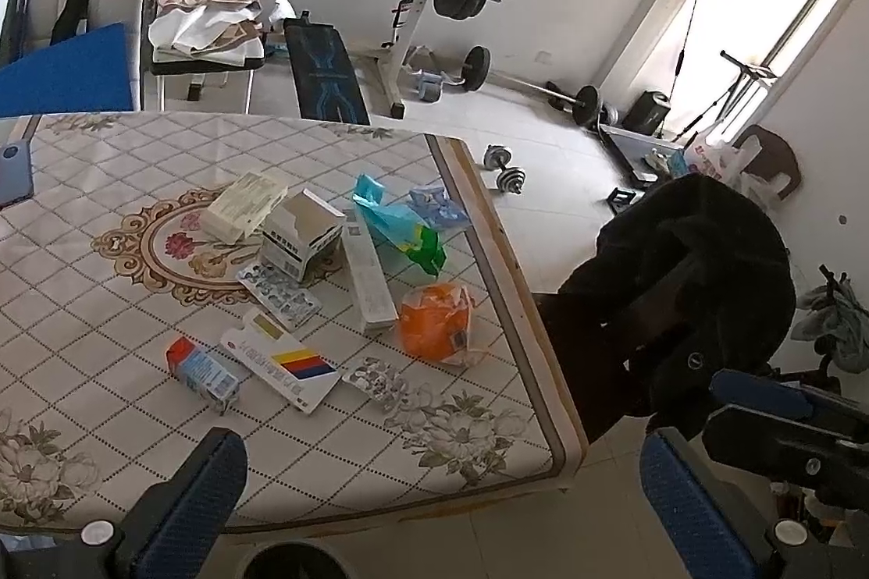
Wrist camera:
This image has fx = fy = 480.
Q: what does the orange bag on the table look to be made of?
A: It looks like thin plastic.
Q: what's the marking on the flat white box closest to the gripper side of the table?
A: yellow, red and blue stripes
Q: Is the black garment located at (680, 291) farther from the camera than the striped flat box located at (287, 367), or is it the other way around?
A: black garment
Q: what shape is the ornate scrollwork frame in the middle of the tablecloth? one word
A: Oval
